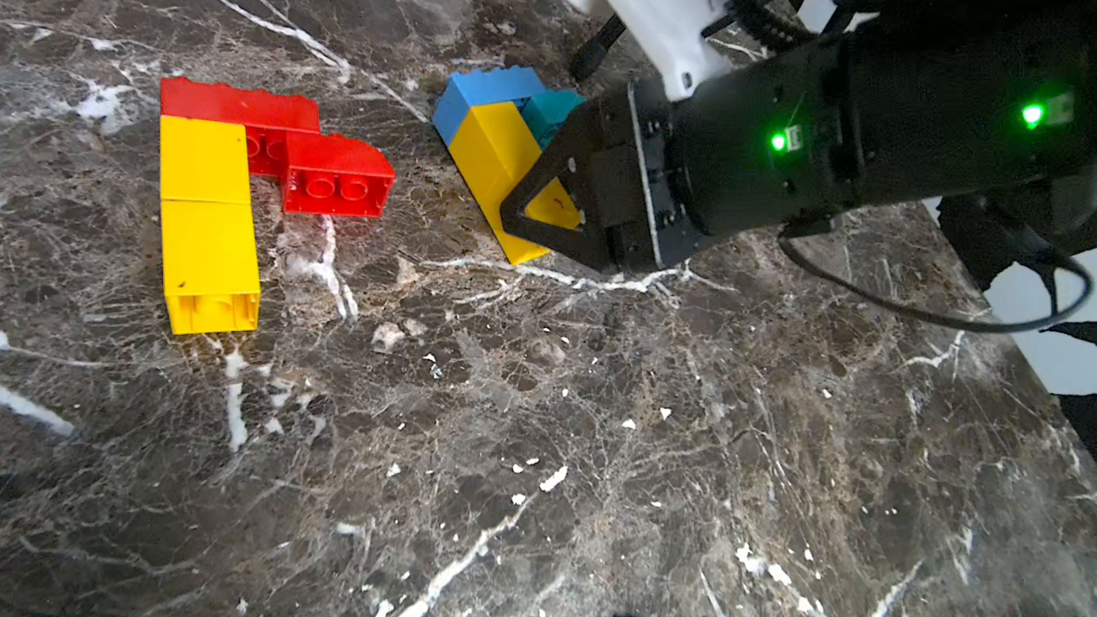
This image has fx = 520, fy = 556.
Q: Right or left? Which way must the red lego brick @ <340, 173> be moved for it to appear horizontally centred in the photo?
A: Right
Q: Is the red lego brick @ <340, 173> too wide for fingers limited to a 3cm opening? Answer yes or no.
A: Yes
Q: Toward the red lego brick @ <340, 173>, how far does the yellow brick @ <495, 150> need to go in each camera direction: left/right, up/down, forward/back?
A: Left 7.1cm, down 2.5cm, back 4.4cm
